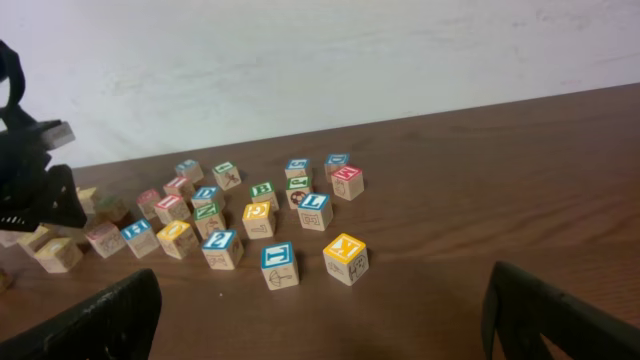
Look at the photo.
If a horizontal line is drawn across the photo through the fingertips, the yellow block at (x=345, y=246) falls above it.
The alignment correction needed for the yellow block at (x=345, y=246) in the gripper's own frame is 2.5cm right and 11.1cm down.
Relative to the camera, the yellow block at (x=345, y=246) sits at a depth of 30.1cm.
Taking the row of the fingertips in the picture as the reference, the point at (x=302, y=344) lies below it.
